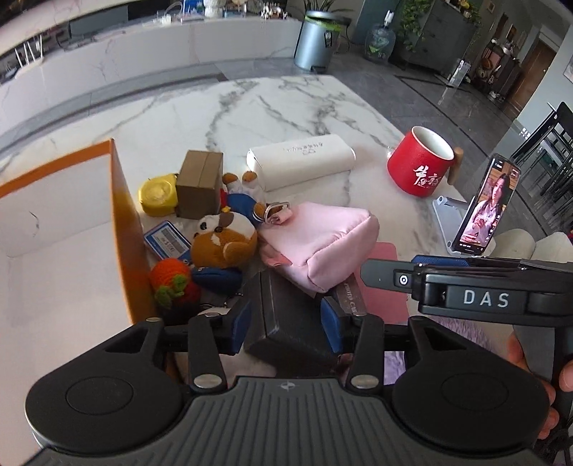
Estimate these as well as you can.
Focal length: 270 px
Input: please estimate depth for the surface at (x=422, y=41)
Measure in feet. Round it.
Output: 6 feet
Input: 2 feet — is the surface at (x=306, y=41) closer than that to the camera? Write 1 for yes and 0 for no.
Output: 0
Input: closer one? the surface at (x=333, y=24) / the surface at (x=343, y=223)
Output: the surface at (x=343, y=223)
Input: What's the range from the camera to the surface at (x=365, y=105)? Measure in feet. Round it.
Output: 2 feet
